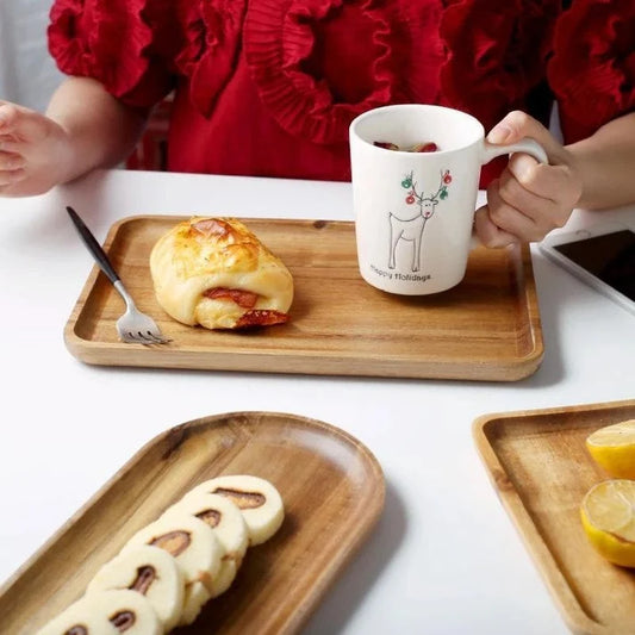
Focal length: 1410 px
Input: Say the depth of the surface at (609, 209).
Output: 104.0 cm
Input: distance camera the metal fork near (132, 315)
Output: 87.7 cm
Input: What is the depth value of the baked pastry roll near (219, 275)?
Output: 86.8 cm
